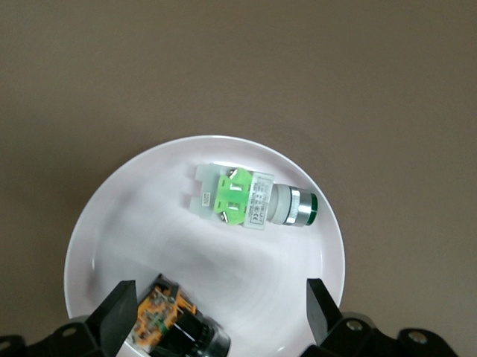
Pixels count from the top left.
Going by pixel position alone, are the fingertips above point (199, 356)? yes
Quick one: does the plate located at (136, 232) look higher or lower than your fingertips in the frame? higher
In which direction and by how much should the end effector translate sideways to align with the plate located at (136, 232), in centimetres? 5.9cm left
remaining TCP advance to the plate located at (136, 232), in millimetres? 36mm
